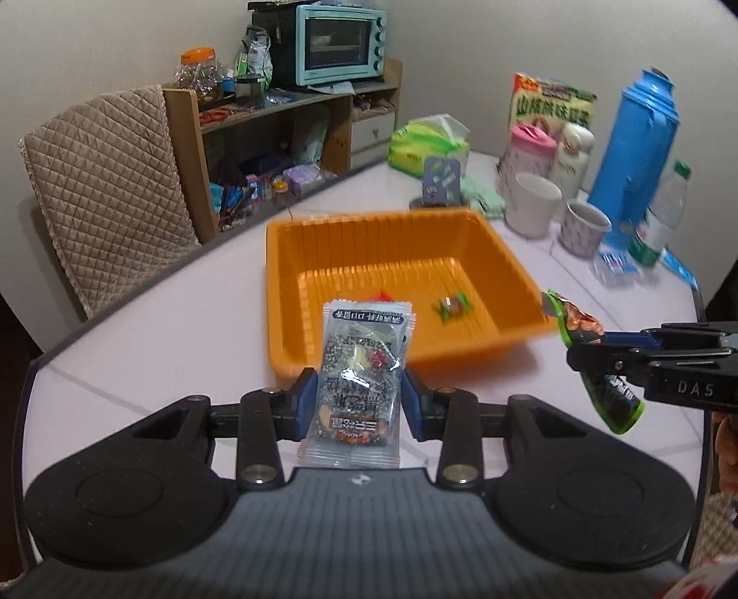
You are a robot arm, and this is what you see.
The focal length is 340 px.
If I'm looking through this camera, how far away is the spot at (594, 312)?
40.9 cm.
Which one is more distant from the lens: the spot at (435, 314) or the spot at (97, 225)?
The spot at (97, 225).
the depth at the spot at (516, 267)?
35.9 cm.
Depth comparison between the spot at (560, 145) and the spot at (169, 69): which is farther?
The spot at (169, 69).
